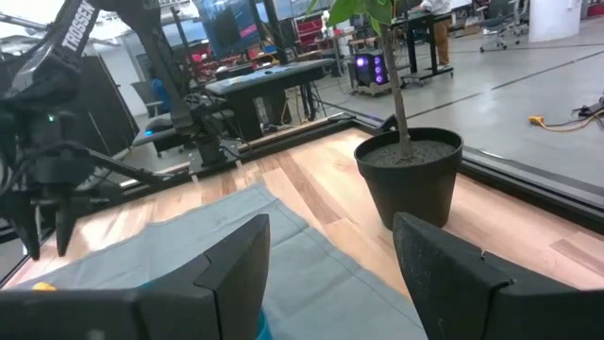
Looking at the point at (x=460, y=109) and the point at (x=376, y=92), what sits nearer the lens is the point at (x=460, y=109).
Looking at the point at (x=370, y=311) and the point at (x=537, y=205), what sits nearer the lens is the point at (x=370, y=311).
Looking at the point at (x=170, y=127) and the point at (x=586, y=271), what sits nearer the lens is the point at (x=586, y=271).
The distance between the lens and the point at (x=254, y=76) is 1216 mm.
